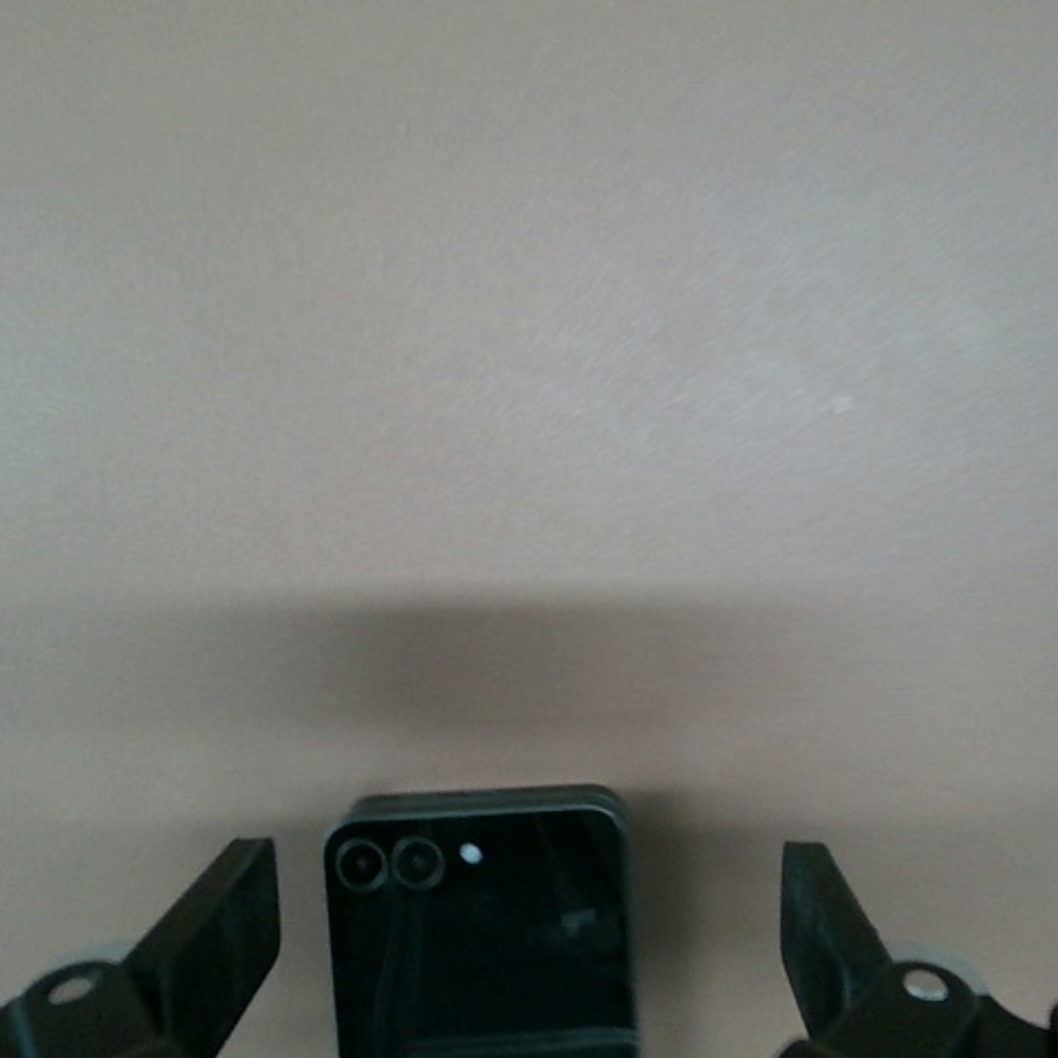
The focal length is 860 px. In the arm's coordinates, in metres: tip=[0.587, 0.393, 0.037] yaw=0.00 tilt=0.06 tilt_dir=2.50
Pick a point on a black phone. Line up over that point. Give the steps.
Black phone: pixel (477, 902)
Where the gripper would land: (541, 818)
Error right in the image: about -0.015 m
Error up in the image: about -0.018 m
Image right, in the arm's axes = (cos(yaw), sin(yaw)) = (cos(0.00), sin(0.00)) = (1.000, 0.000)
Image up, in the arm's axes = (-sin(yaw), cos(yaw)) = (0.000, 1.000)
Move = error right * image right + error up * image up = -0.015 * (1.000, 0.000) + (-0.018) * (0.000, 1.000) = (-0.015, -0.018) m
New position = tip + move = (0.587, 0.393) + (-0.015, -0.018) = (0.572, 0.375) m
Distance to move = sqrt((-0.015)^2 + (-0.018)^2) = 0.023 m
Lined up before the move (within 0.02 m)? 0.023 >= 0.02, so no
